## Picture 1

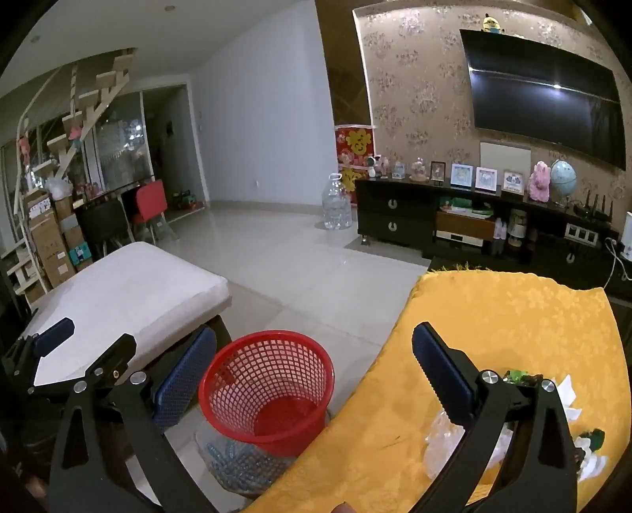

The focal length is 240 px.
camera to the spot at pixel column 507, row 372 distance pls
245 mm
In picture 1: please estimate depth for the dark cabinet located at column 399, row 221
1353 mm
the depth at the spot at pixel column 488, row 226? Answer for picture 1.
1068 mm
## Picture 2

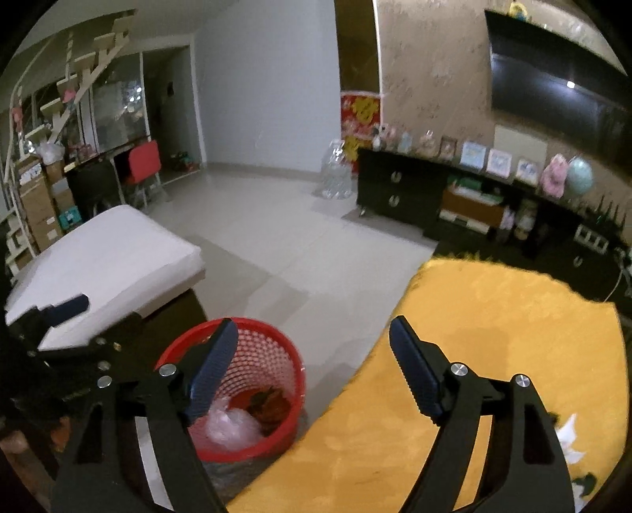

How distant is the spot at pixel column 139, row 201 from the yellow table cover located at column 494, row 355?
2914 mm
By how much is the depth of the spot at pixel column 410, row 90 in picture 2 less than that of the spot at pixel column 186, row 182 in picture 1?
2465 mm
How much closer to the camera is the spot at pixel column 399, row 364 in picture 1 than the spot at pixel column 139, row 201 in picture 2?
1750 mm
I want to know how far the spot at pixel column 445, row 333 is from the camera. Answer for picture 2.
304 mm
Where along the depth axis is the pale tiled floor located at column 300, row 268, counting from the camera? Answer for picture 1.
1438 mm
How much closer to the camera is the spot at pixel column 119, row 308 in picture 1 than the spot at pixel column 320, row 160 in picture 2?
1562 mm
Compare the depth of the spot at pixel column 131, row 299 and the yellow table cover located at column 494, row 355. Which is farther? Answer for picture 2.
the spot at pixel column 131, row 299
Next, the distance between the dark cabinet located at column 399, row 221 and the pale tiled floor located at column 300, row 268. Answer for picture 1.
647 mm
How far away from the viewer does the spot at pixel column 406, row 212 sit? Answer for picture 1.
1307 mm
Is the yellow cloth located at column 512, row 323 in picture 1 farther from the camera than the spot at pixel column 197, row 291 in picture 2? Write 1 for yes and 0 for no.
0
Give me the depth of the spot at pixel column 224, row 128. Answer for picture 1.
2615 mm
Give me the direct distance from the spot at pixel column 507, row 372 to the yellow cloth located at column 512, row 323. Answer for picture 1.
136 mm
